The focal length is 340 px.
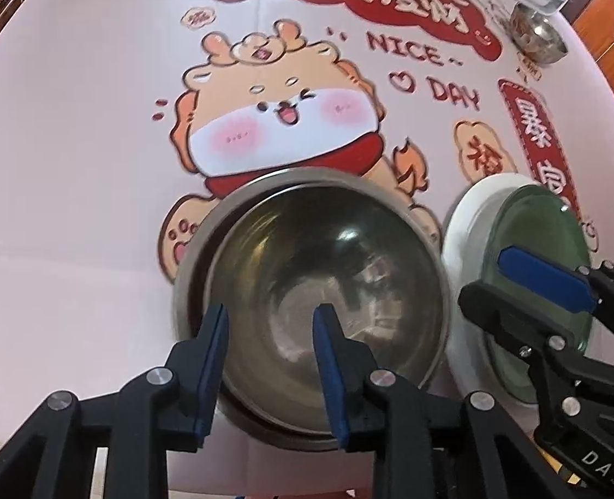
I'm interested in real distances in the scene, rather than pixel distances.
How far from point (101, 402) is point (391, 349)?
0.156m

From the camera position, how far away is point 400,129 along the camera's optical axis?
0.274 metres

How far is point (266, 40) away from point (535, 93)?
14.74 inches

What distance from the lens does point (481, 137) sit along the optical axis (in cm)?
29.6

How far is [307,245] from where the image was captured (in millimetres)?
190

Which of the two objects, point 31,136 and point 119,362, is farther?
point 31,136

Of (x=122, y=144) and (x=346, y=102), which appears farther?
(x=346, y=102)

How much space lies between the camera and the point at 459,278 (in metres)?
0.223

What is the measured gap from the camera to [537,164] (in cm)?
31.0

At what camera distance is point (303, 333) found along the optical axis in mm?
191

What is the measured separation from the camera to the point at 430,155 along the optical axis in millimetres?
273

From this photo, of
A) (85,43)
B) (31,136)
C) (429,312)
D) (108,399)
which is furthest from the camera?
(85,43)

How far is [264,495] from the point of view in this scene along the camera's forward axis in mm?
180

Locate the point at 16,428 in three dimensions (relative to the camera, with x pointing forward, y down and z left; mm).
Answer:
(148, 139, 205)

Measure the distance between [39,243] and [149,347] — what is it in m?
0.116

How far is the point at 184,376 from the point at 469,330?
195mm

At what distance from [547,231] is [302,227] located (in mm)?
220

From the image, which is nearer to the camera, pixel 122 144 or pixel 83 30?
pixel 122 144

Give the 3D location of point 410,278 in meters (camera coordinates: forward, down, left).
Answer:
(0.192, 0.018, -0.061)

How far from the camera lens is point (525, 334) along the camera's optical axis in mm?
108

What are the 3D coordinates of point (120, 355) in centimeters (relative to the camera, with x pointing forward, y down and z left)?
(18.5, 7.1, 11.8)

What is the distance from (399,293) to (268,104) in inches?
6.97

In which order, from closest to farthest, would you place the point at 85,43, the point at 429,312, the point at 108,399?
the point at 108,399
the point at 429,312
the point at 85,43
